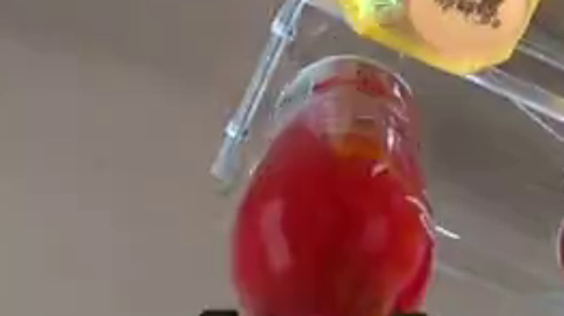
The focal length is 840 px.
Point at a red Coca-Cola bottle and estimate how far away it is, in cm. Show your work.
Location: (330, 228)
Opposite edges: (237, 288), (424, 290)
Span in the image = sqrt((424 - 237)**2 + (290 - 288)**2) = 187 px
Actual span ~ 4.1 cm
Distance = focal length * actual span / span in the image = 840 * 4.1 / 187 = 18.4 cm
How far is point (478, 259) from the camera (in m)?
0.552
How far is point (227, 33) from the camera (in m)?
0.524
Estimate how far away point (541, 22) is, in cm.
51.3
